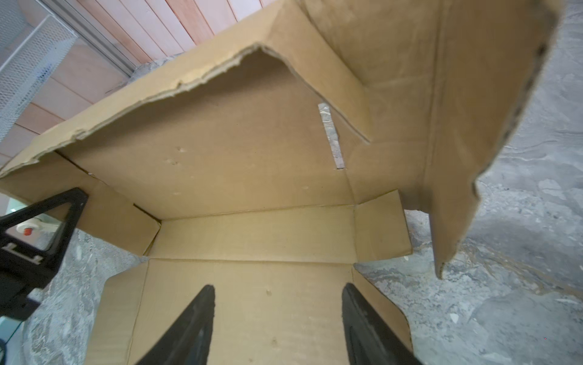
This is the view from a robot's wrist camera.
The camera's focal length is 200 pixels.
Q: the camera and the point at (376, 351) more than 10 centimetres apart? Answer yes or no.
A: no
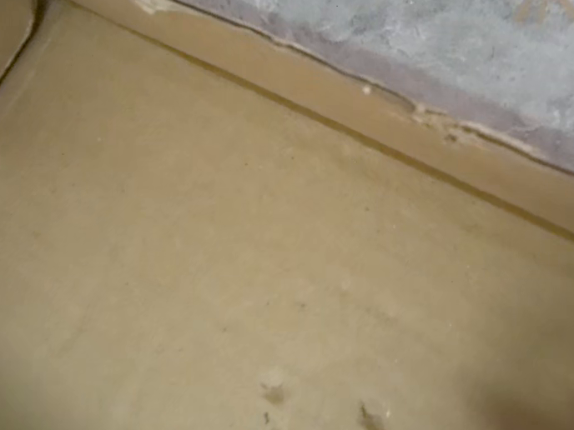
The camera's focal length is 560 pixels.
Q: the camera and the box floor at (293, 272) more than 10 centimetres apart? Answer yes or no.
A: yes
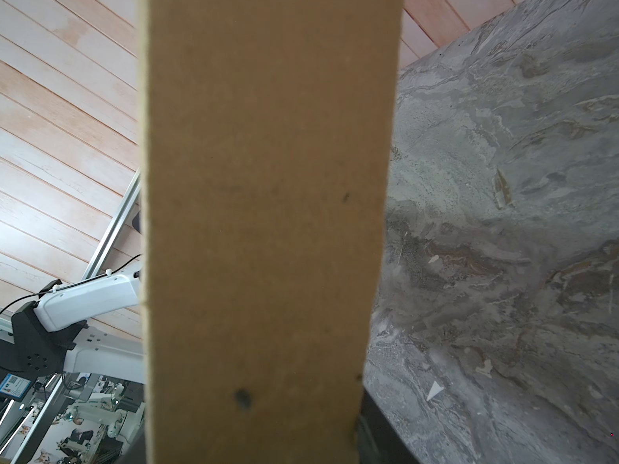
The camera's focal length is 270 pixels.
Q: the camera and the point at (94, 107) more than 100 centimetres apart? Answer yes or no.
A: no
